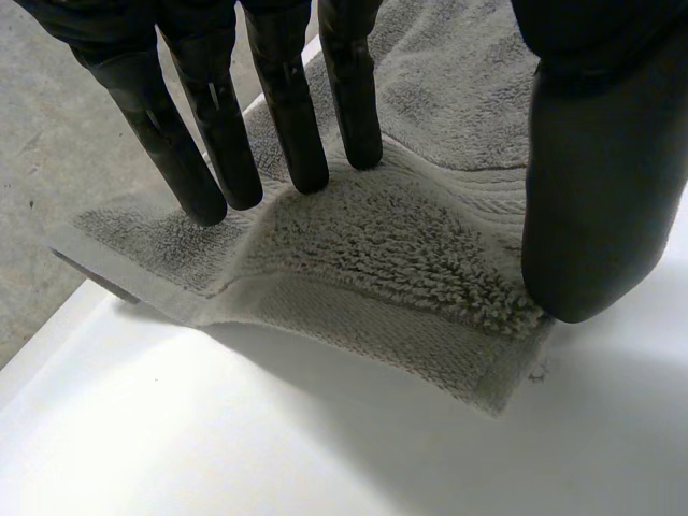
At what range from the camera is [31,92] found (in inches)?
18.68

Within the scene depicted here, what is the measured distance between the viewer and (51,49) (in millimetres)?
480

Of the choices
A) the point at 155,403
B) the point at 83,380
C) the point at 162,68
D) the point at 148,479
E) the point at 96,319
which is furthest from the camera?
the point at 162,68

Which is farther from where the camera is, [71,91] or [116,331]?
[71,91]

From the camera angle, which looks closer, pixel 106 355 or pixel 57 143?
pixel 106 355

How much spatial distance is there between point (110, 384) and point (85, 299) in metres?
0.26

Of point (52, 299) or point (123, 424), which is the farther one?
point (52, 299)

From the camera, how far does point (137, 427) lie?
20.1cm

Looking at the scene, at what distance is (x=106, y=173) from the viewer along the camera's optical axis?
528 millimetres

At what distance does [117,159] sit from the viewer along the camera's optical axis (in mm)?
533

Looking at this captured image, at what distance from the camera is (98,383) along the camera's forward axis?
265mm

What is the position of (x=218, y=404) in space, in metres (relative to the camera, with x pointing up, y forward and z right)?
(-0.060, 0.176, -0.053)

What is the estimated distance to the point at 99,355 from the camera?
0.976ft

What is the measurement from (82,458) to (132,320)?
4.04 inches

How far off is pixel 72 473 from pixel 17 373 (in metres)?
0.29

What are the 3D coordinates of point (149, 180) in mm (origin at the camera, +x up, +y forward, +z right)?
(109, 559, -260)

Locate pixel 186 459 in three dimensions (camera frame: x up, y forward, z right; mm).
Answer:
(-77, 164, -62)

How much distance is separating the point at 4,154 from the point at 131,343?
35.6 centimetres

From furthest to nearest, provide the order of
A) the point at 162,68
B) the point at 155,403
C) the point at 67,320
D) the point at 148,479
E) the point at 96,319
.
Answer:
the point at 162,68
the point at 67,320
the point at 96,319
the point at 155,403
the point at 148,479

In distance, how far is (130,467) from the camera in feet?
0.60

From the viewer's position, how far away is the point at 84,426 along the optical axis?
0.782 feet

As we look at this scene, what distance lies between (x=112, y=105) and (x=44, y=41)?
0.292 feet
